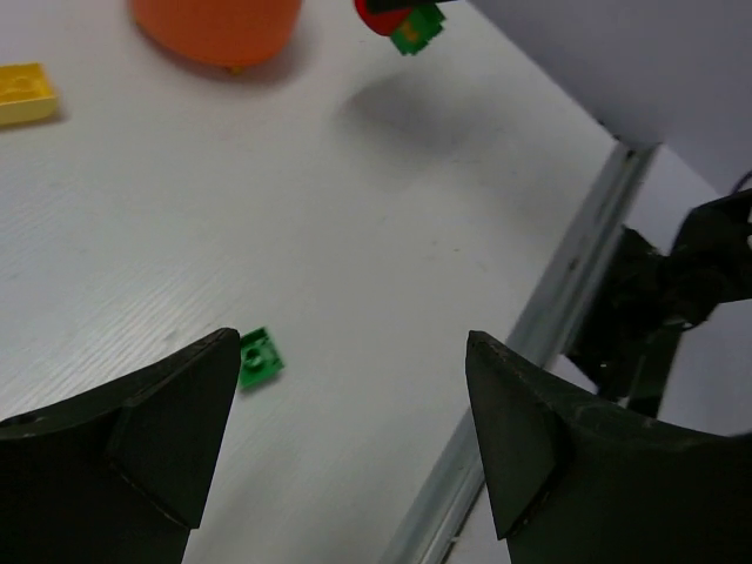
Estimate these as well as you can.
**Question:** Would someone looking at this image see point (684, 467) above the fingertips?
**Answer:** No.

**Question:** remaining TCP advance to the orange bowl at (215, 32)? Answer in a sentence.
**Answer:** Counting only the direction the gripper points, the orange bowl at (215, 32) is ahead of the jaw tips by 289 millimeters.

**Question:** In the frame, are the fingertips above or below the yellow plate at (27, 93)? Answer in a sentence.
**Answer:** In the frame, the fingertips are below the yellow plate at (27, 93).

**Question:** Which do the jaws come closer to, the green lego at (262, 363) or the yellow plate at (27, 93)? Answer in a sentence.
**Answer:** Of the two candidates, the green lego at (262, 363) and the yellow plate at (27, 93), the one nearest the TCP is the green lego.

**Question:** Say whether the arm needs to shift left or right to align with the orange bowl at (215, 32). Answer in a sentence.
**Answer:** Relative to the gripper, the orange bowl at (215, 32) is on the left.

